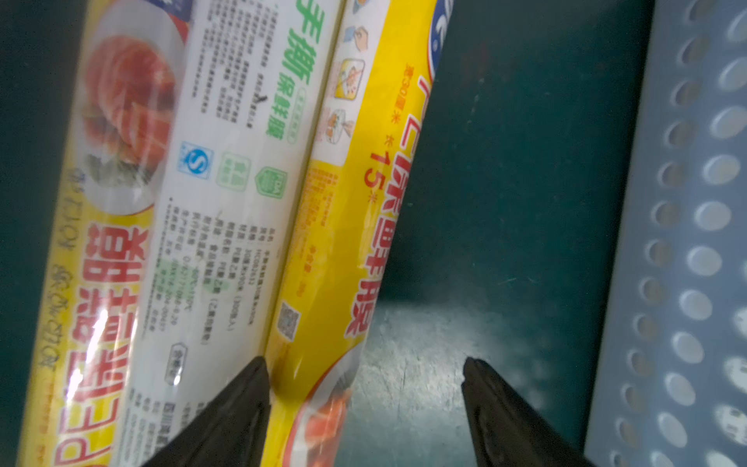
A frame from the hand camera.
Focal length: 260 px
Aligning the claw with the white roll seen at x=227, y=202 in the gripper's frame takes 4.4 cm left and 5.8 cm up.
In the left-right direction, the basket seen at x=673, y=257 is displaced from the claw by 11.6 cm right.
